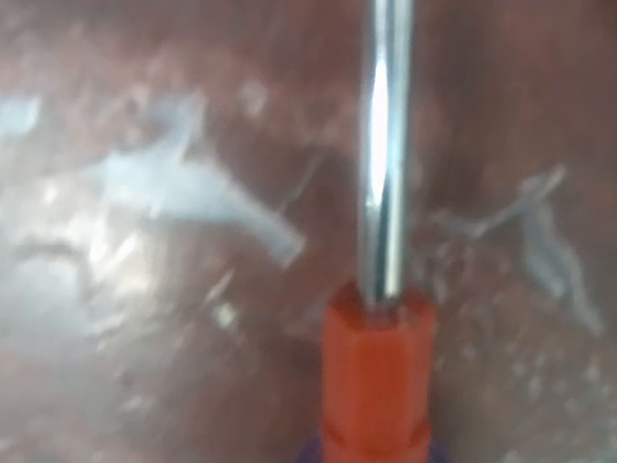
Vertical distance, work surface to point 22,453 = 0 mm
